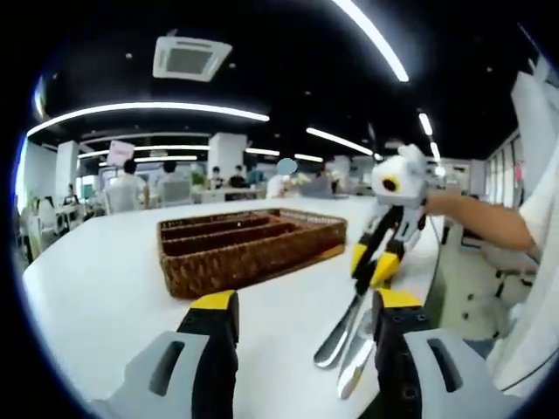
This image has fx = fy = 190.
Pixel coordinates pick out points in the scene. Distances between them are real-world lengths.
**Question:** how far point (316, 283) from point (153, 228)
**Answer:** roughly 53.7 centimeters

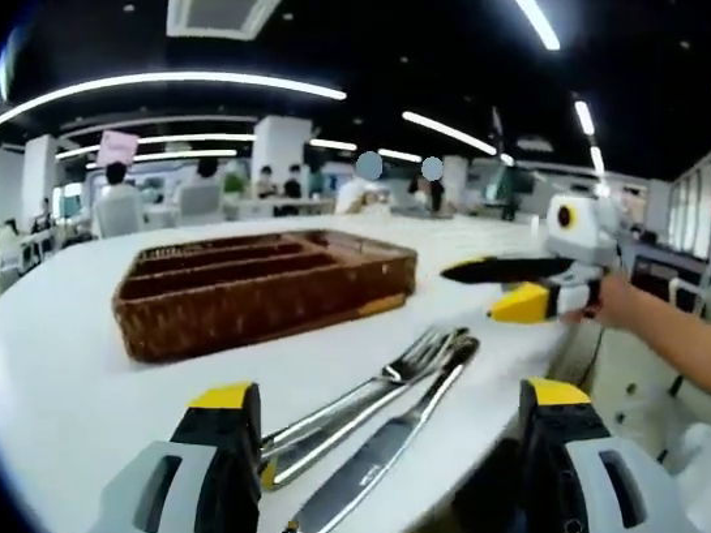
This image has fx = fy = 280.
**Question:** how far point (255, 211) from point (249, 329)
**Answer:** roughly 277.4 centimeters

